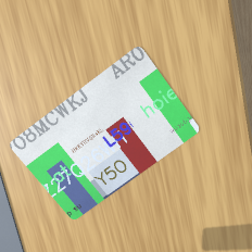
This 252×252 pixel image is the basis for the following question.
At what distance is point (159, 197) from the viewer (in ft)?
0.65

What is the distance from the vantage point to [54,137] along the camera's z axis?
0.648 ft

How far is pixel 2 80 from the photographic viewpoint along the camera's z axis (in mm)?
196

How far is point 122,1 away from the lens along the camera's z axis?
7.26 inches

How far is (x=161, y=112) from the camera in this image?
0.19 meters

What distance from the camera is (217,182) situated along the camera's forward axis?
0.20 meters

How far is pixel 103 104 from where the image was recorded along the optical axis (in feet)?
0.63

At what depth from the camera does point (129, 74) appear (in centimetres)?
18.9
